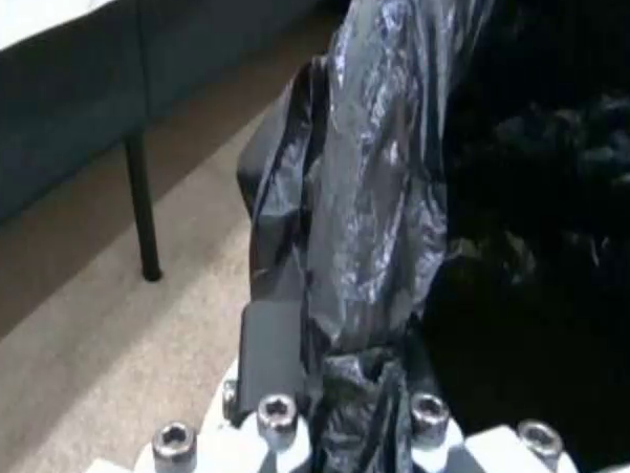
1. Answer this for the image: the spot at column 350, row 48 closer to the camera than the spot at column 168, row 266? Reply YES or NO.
YES
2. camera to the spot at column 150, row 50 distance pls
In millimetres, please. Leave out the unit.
578
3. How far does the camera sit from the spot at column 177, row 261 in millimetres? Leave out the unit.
735
